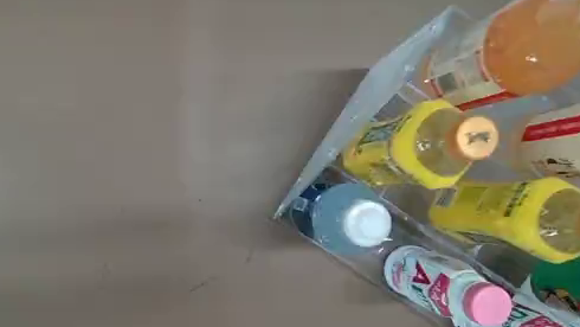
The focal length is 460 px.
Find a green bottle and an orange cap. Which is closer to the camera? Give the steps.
Green bottle: at (573, 284), depth ≈ 46.5 cm
Orange cap: at (476, 134), depth ≈ 29.9 cm
Compare the depths: 29.9 < 46.5
Answer: orange cap
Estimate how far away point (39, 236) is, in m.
0.603
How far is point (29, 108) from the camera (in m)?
0.591
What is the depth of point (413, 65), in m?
0.399
